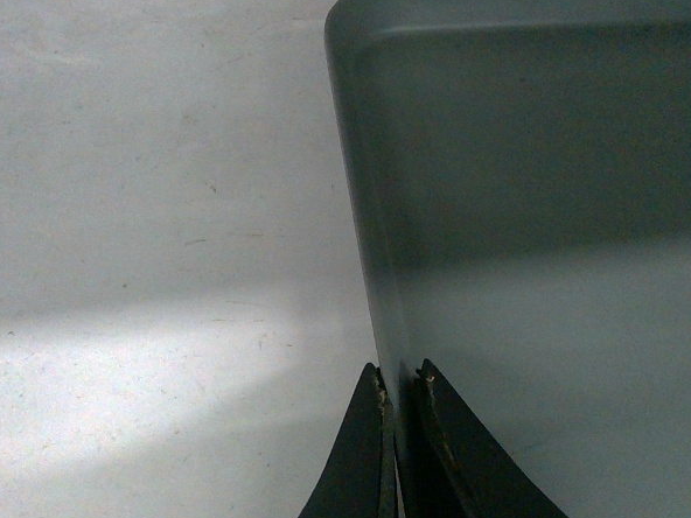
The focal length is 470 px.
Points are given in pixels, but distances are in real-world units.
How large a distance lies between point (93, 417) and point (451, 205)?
107 mm

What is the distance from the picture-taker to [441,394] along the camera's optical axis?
0.082 m

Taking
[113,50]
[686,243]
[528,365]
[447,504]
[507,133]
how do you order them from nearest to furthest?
[447,504] → [528,365] → [686,243] → [507,133] → [113,50]

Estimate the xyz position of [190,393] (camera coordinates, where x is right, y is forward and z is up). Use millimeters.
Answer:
(-38, 113, -33)

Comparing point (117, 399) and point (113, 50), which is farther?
point (113, 50)

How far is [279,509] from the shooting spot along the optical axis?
98 mm

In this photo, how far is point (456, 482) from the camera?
7.0 cm

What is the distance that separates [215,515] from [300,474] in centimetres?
2.0

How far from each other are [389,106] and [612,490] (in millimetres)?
128

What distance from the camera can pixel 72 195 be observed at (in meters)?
0.149

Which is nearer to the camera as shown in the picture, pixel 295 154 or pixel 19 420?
pixel 19 420

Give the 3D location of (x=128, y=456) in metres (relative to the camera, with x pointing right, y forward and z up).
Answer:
(-0.049, 0.106, -0.045)

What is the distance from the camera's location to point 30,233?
14.0 cm

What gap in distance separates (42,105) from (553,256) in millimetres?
178

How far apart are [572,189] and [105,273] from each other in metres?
0.138

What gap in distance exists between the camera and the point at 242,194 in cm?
14.7

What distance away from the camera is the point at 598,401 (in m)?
0.102

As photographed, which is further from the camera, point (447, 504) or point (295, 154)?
point (295, 154)

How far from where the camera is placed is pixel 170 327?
0.403 ft

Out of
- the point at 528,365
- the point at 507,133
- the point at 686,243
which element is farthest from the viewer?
the point at 507,133

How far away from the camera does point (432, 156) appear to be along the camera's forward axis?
0.485 ft

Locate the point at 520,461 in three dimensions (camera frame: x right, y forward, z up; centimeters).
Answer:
(3.6, 9.5, -4.2)

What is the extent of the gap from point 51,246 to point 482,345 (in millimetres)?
123
